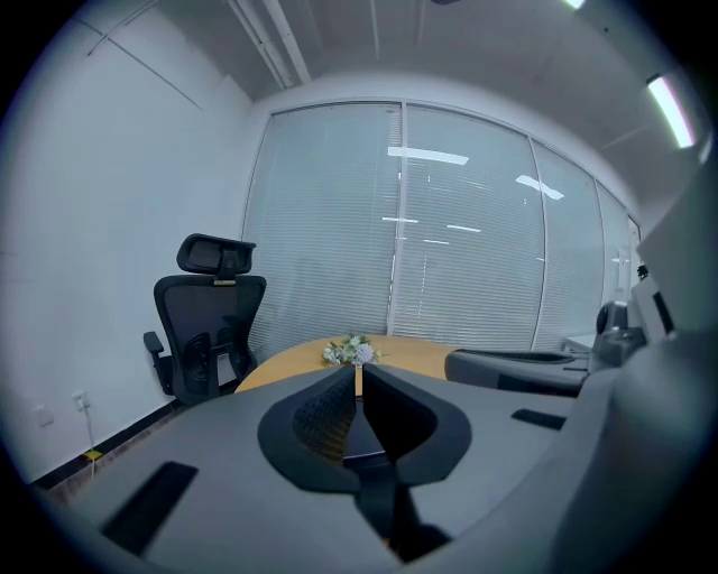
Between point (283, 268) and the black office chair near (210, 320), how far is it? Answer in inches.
A straight line from the black office chair near (210, 320) to point (283, 268) would be 20.1 inches long.

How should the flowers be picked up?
Gently, by the stems.

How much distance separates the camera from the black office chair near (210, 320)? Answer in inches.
The z-distance from the camera to the black office chair near (210, 320) is 22.1 inches.

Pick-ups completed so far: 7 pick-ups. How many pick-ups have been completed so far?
So far, 7 pick-ups have been completed.

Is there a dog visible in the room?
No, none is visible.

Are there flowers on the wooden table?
Yes, there is a small bunch of flowers on the table.

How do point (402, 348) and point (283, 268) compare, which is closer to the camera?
Of point (402, 348) and point (283, 268), the one in front from the camera's view is point (402, 348).

